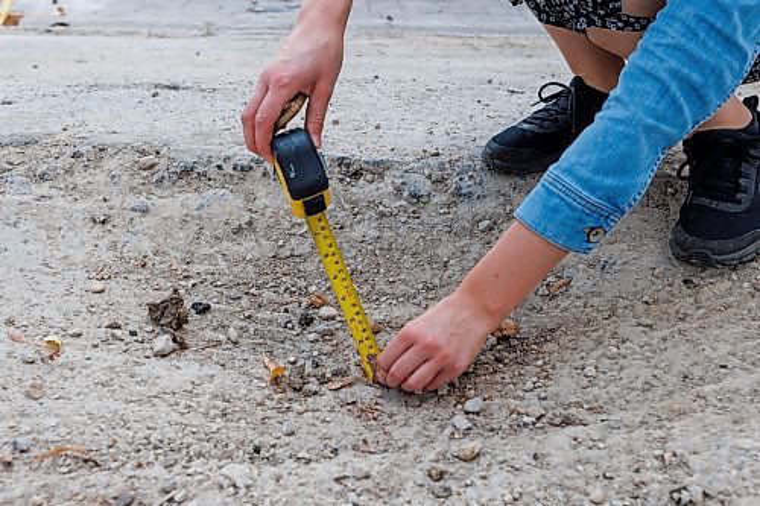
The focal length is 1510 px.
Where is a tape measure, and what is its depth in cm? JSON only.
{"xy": [312, 208], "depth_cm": 171.5}
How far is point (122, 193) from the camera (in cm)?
221.7
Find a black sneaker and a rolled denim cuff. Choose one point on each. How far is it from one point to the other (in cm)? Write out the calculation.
Black sneaker: at (544, 129), depth ≈ 221.2 cm
Rolled denim cuff: at (566, 215), depth ≈ 162.4 cm
Offset in the image plane ≈ 14.6 cm
Depth offset = 221.2 - 162.4 = 58.8 cm
Total distance = sqrt(offset in the image plane^2 + depth offset^2) = sqrt(14.6^2 + 58.8^2) = 60.6 cm
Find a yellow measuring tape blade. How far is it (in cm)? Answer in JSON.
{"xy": [345, 292], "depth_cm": 178.7}
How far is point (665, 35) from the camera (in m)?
1.628
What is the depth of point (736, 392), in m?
1.676
